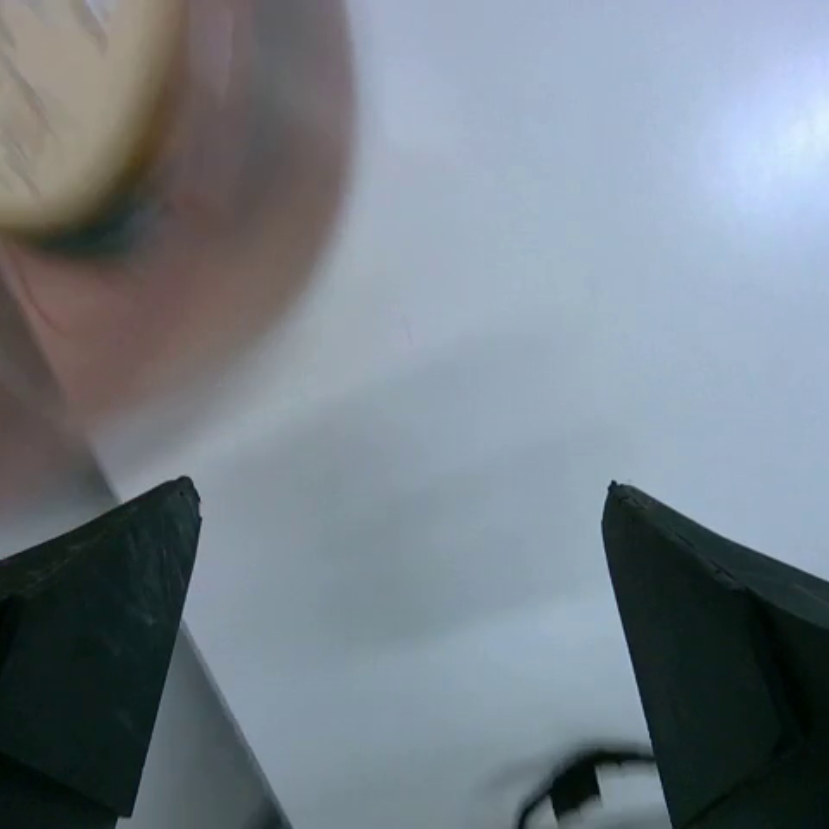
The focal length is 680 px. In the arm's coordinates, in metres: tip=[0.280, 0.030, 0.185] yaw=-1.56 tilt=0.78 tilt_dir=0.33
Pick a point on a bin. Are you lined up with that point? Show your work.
Bin: at (247, 225)
Spot straight below the gripper: (534, 403)
Offset right in the image ≈ -0.143 m
Offset up in the image ≈ 0.087 m
Image right, in the arm's axes = (cos(yaw), sin(yaw)) = (cos(-1.56), sin(-1.56)) = (0.011, -1.000)
Image up, in the arm's axes = (-sin(yaw), cos(yaw)) = (1.000, 0.011)
Move = offset right * image right + offset up * image up = -0.143 * (0.011, -1.000) + 0.087 * (1.000, 0.011) = (0.085, 0.144) m
Target = tip + move = (0.280, 0.030) + (0.085, 0.144) = (0.365, 0.174) m
Distance to move = sqrt(0.085^2 + 0.144^2) = 0.167 m
Lined up (within 0.02 m)? 0.167 >= 0.02, so no
